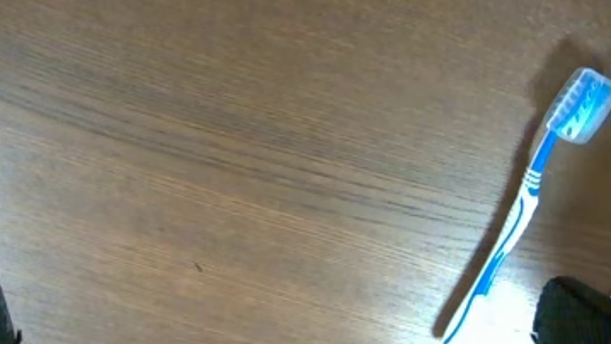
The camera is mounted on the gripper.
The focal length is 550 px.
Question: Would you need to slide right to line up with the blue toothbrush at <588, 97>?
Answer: yep

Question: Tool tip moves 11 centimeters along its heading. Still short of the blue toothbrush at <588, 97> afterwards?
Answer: yep

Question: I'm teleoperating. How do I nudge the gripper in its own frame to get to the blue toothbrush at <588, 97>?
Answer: right by 15.5 centimeters, then down by 4.2 centimeters, then forward by 18.2 centimeters

